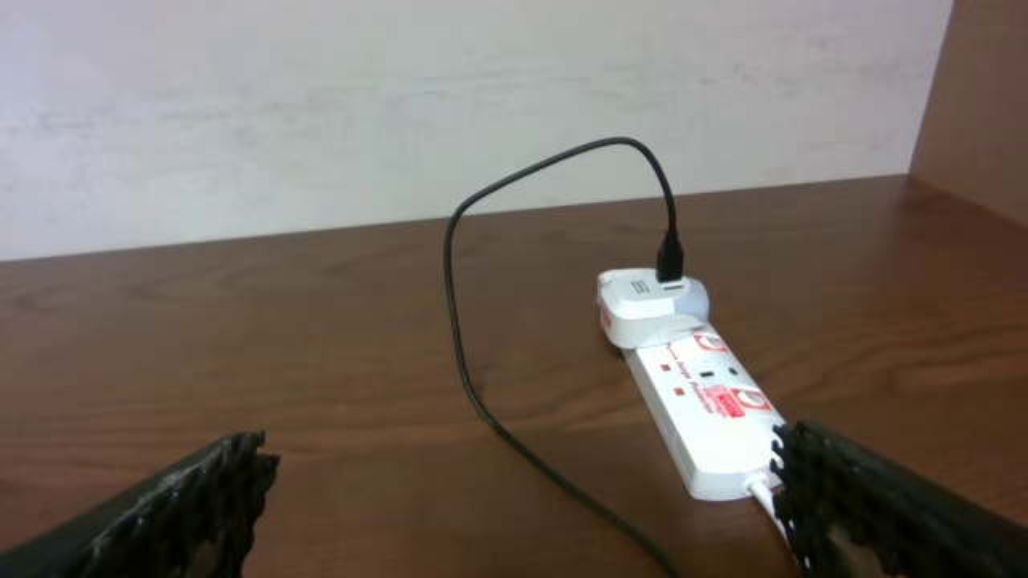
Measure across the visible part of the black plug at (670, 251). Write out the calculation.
Real span ~ 3.3 cm
Edge pixels: (670, 230), (670, 280)
Apparent span = 280 - 230 = 50 px
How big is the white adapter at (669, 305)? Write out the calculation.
Real span ~ 7.2 cm
Edge pixels: (600, 310), (709, 303)
Apparent span = sqrt((709 - 600)**2 + (310 - 303)**2) = 109 px
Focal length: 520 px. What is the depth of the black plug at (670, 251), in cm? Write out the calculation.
Distance from the camera = focal length * real span / apparent span = 520 * 3.3 / 50 = 34.3 cm
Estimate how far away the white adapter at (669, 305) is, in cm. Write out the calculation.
Distance from the camera = focal length * real span / apparent span = 520 * 7.2 / 109 = 34.3 cm
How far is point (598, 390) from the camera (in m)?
0.343
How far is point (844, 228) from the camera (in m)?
0.520
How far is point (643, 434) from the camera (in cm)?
30.9
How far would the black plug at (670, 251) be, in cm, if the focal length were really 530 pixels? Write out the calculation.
Distance from the camera = focal length * real span / apparent span = 530 * 3.3 / 50 = 35.0 cm
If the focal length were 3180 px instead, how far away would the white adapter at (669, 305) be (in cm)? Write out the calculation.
Distance from the camera = focal length * real span / apparent span = 3180 * 7.2 / 109 = 210.1 cm
